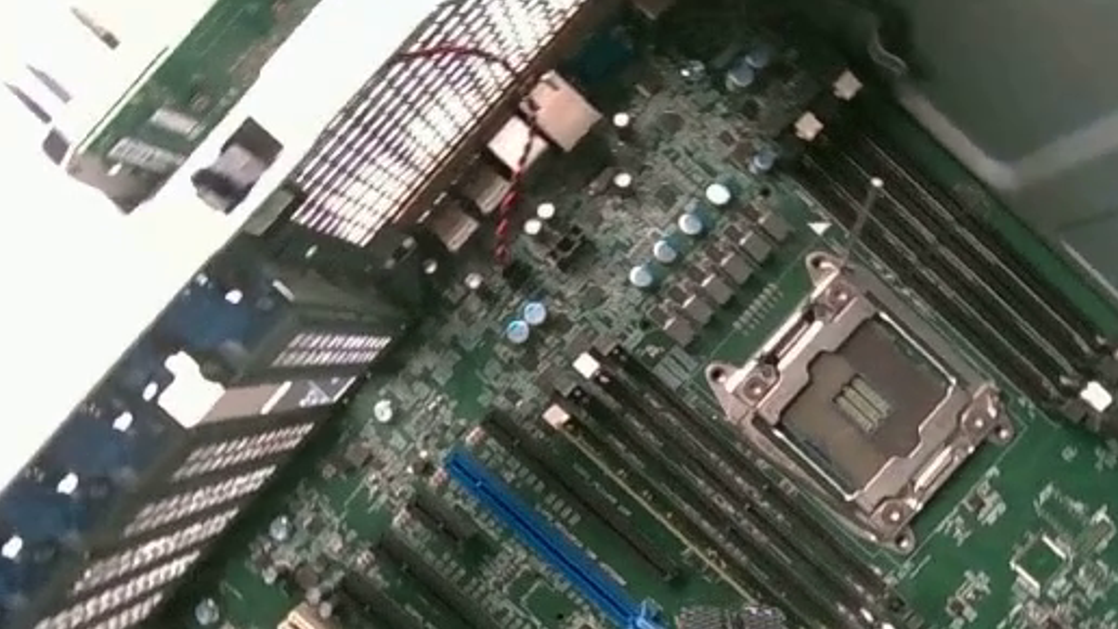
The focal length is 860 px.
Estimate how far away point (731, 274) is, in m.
0.31
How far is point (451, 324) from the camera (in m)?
0.32
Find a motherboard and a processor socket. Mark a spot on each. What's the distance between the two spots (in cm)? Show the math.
Motherboard: pixel (770, 367), depth ≈ 31.7 cm
Processor socket: pixel (856, 398), depth ≈ 32.0 cm
Difference across the image ≈ 3.5 cm
Depth difference = 32.0 − 31.7 = 0.3 cm
Distance = √(difference across the image² + depth difference²) = √(3.5² + 0.3²) = 3.5 cm
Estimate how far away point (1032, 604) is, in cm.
32.4
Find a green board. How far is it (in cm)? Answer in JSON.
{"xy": [1034, 534], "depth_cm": 32.4}
